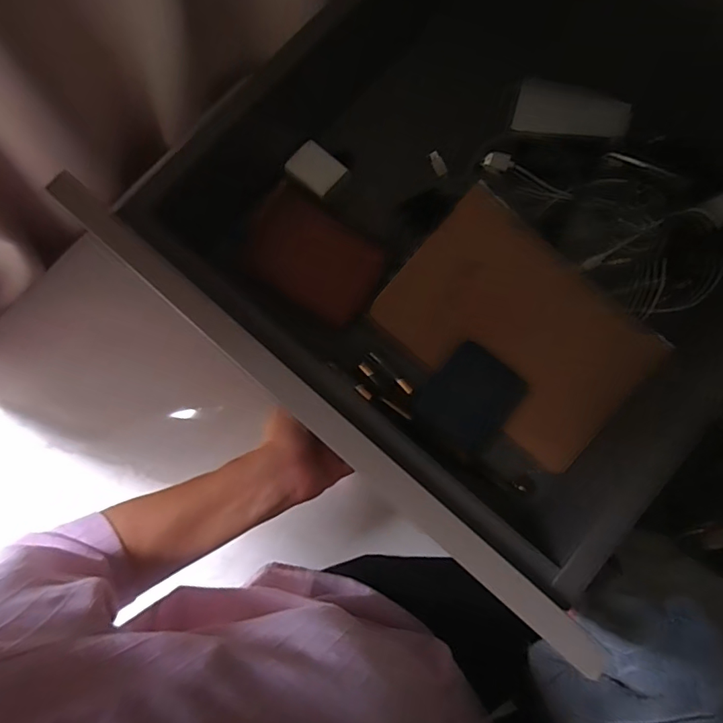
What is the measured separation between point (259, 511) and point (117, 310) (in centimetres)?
36.3

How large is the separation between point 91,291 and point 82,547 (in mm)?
381

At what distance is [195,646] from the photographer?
0.706 ft

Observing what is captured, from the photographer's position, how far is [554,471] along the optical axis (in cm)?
40.1

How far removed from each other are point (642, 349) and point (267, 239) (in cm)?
31.9

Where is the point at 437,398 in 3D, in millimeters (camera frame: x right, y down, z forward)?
(62, 30, 399)

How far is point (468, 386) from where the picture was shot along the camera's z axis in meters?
0.40

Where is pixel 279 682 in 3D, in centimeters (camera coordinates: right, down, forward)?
(-3.6, 14.2, 21.7)

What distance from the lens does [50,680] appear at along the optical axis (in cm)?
16.6

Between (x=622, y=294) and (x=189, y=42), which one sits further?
(x=189, y=42)

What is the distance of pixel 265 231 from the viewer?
411 mm

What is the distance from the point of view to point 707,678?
357 mm

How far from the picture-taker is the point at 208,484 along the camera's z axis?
1.263 feet

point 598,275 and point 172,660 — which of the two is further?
point 598,275

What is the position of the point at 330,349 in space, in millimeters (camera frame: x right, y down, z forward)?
(-26, -10, 411)

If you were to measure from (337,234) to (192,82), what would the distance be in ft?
0.98

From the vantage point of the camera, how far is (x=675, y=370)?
0.38 metres

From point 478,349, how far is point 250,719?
0.29 meters

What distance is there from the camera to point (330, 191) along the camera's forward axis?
0.43 meters

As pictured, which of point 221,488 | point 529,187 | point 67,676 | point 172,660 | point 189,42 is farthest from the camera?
point 189,42

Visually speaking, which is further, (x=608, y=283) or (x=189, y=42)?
(x=189, y=42)

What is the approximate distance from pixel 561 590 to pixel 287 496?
20.9 centimetres

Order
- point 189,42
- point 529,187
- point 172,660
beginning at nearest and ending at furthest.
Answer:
point 172,660, point 529,187, point 189,42
